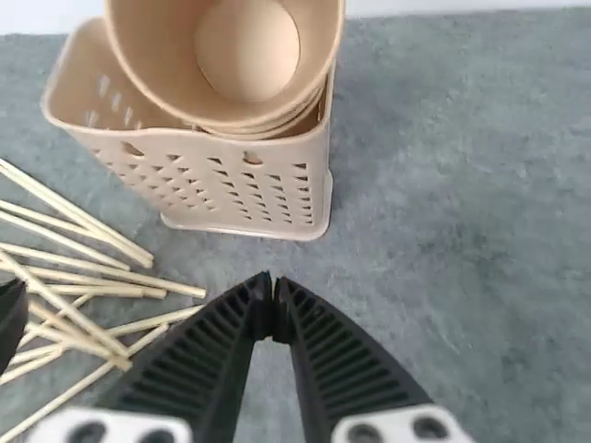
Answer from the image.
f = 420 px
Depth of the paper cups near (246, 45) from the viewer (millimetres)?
209 mm

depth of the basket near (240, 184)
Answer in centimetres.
24.8 cm

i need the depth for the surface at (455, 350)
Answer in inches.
12.0 in

